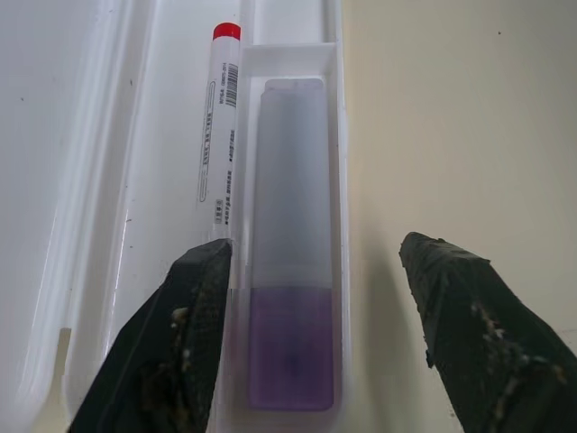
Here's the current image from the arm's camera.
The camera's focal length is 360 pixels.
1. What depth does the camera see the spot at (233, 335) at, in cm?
12cm
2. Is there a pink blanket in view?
Nope
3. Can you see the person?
Nope
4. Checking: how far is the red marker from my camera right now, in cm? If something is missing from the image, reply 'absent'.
13cm
